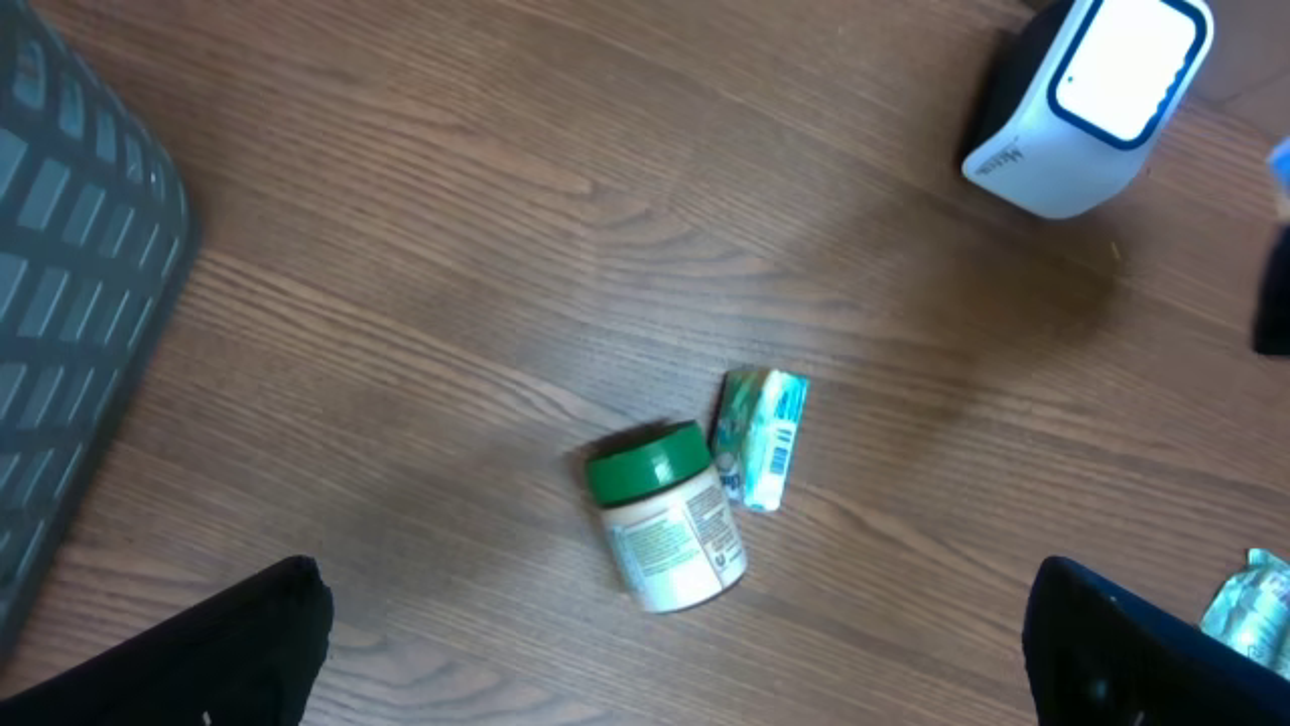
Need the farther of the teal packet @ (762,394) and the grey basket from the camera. the teal packet
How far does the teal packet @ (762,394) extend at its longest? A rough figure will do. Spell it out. seventy-two millimetres
